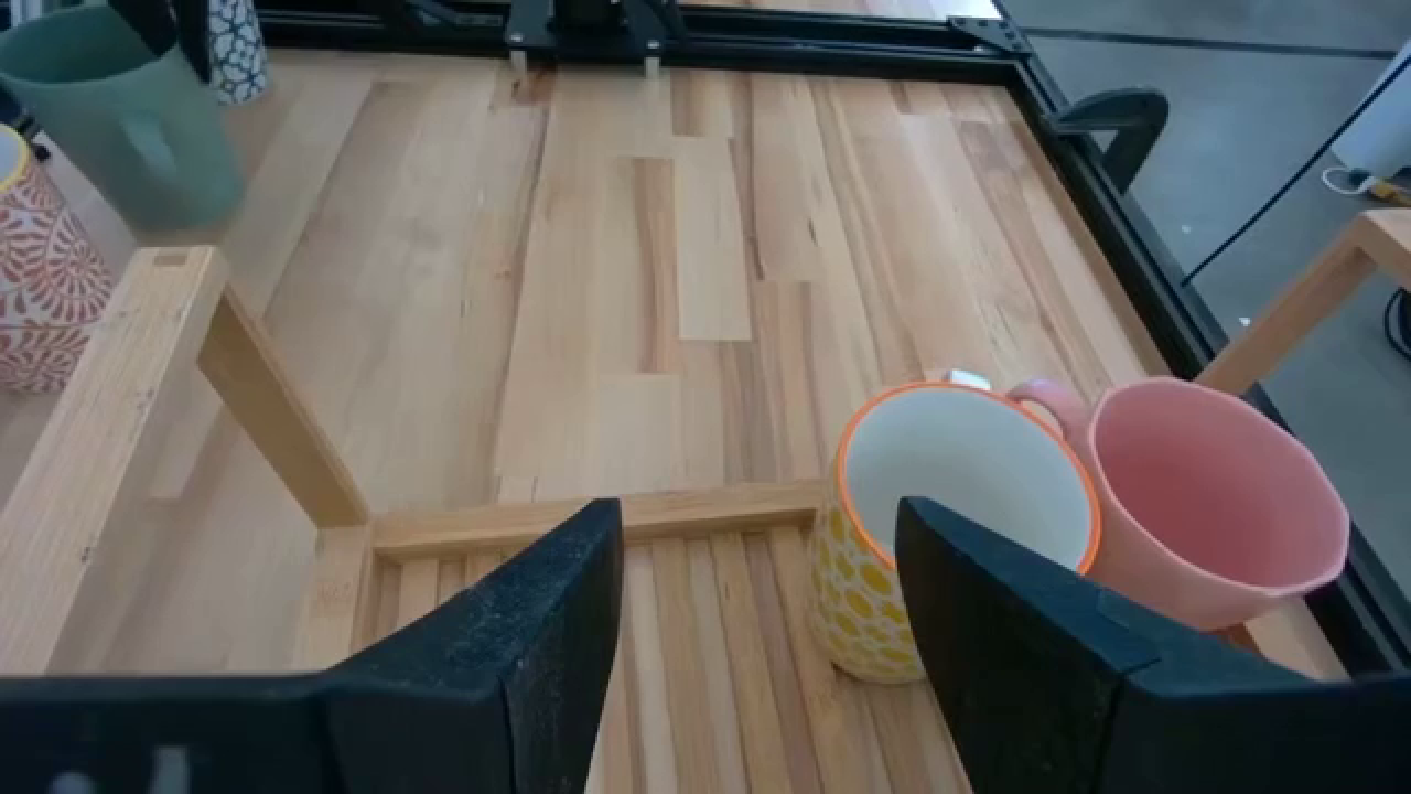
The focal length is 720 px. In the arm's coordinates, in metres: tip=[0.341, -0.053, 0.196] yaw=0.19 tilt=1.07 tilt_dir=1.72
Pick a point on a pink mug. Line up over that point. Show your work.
Pink mug: at (1222, 506)
Going straight down, the gripper lands: below the image
Gap right in the image ≈ 0.208 m
Gap up in the image ≈ 0.096 m
Image right, in the arm's axes = (cos(yaw), sin(yaw)) = (cos(0.19), sin(0.19)) = (0.982, 0.189)
Image up, in the arm's axes = (-sin(yaw), cos(yaw)) = (-0.189, 0.982)
Move = gap right × image right + gap up × image up = 0.208 × (0.982, 0.189) + 0.096 × (-0.189, 0.982) = (0.186, 0.134) m
Goal = tip + move = (0.341, -0.053) + (0.186, 0.134) = (0.527, 0.081) m
Length of the move = √(0.186² + 0.134²) = 0.229 m
Lined up to begin with (within 0.02 m)? 0.229 ≥ 0.02, so no
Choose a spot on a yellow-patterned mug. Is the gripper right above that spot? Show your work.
Yellow-patterned mug: at (942, 442)
Going straight down, the gripper lands: below the image
Gap right in the image ≈ 0.087 m
Gap up in the image ≈ 0.102 m
Image right, in the arm's axes = (cos(yaw), sin(yaw)) = (cos(0.19), sin(0.19)) = (0.982, 0.189)
Image up, in the arm's axes = (-sin(yaw), cos(yaw)) = (-0.189, 0.982)
Move = gap right × image right + gap up × image up = 0.087 × (0.982, 0.189) + 0.102 × (-0.189, 0.982) = (0.066, 0.117) m
Goal = tip + move = (0.341, -0.053) + (0.066, 0.117) = (0.407, 0.064) m
Length of the move = √(0.066² + 0.117²) = 0.134 m
Lined up (within 0.02 m)? 0.134 ≥ 0.02, so no
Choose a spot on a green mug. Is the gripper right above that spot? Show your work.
Green mug: at (120, 102)
Going straight down, the gripper lands: below the image
Gap right in the image ≈ -0.300 m
Gap up in the image ≈ 0.293 m
Image right, in the arm's axes = (cos(yaw), sin(yaw)) = (cos(0.19), sin(0.19)) = (0.982, 0.189)
Image up, in the arm's axes = (-sin(yaw), cos(yaw)) = (-0.189, 0.982)
Move = gap right × image right + gap up × image up = -0.300 × (0.982, 0.189) + 0.293 × (-0.189, 0.982) = (-0.350, 0.231) m
Goal = tip + move = (0.341, -0.053) + (-0.350, 0.231) = (-0.009, 0.178) m
Length of the move = √((-0.350)² + 0.231²) = 0.419 m
Lined up (within 0.02 m)? 0.419 ≥ 0.02, so no
